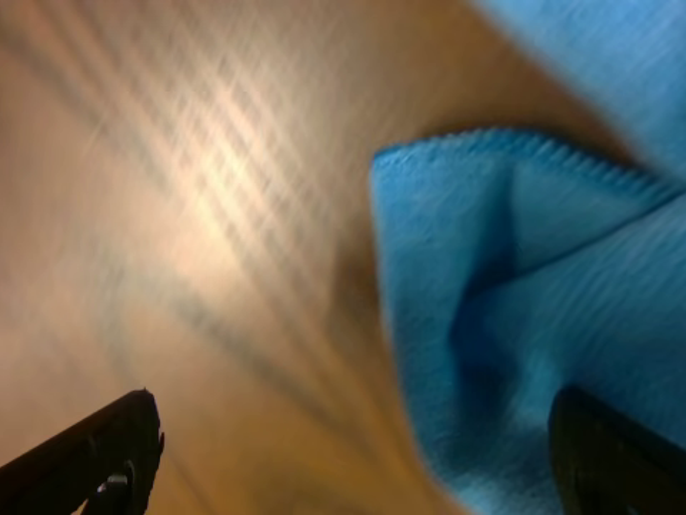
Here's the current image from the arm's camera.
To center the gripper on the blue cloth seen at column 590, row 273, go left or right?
right
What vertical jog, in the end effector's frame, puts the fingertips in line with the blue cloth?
2.6 cm up
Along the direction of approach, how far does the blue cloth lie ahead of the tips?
roughly 1.8 cm
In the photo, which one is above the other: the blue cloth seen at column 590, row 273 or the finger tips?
the blue cloth seen at column 590, row 273
